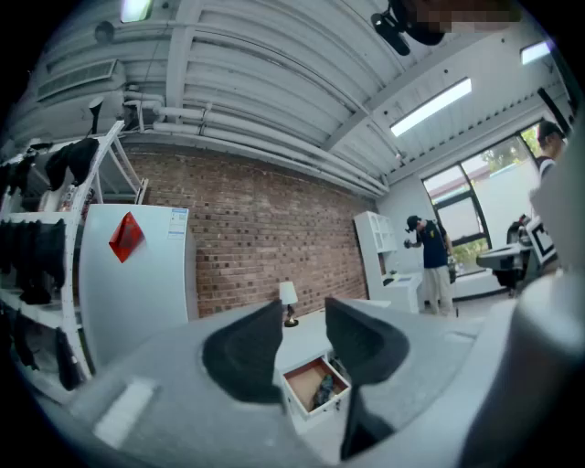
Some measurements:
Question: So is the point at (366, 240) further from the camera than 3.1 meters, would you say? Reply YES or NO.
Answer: NO

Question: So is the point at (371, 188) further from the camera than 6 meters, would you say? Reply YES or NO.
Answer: NO

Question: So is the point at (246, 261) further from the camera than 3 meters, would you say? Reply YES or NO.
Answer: NO

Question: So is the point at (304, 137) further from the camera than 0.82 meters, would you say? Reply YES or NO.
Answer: YES

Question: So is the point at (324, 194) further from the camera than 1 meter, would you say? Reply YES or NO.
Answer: YES

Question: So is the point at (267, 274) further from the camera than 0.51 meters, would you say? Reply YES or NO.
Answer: YES

